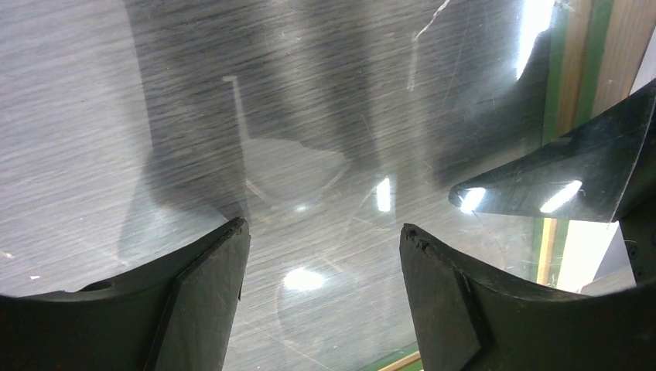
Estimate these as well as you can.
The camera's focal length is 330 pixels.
The distance between the lens and pixel (548,216) is 16.1cm.
A straight line from pixel (589,79) to pixel (518,239) would be 11.2cm long.
The depth of pixel (589,79) is 15.7cm.
The estimated distance from pixel (118,329) to pixel (189,191) is 7.9cm.
Going straight from pixel (548,216) to pixel (274,189) covers 13.2cm.
In camera coordinates, pixel (118,329) has a depth of 6.0cm.
Seen from the camera, pixel (274,189) lies at a depth of 14.5cm.
When pixel (107,218) and pixel (518,239) are compared by camera distance, the farther is pixel (518,239).
